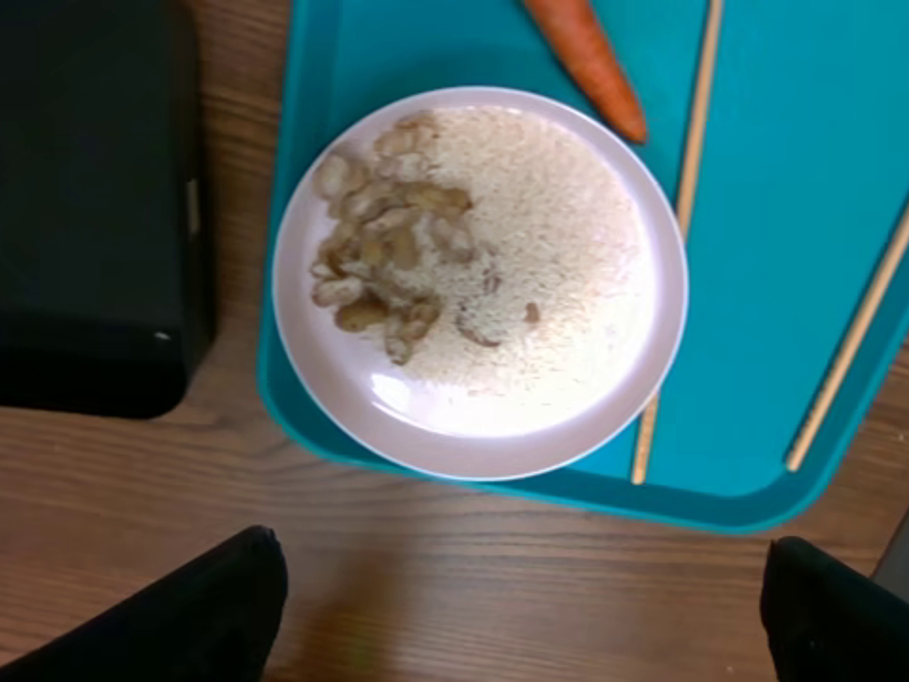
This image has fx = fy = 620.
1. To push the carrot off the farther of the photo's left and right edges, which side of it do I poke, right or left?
right
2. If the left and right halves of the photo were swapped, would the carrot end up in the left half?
yes
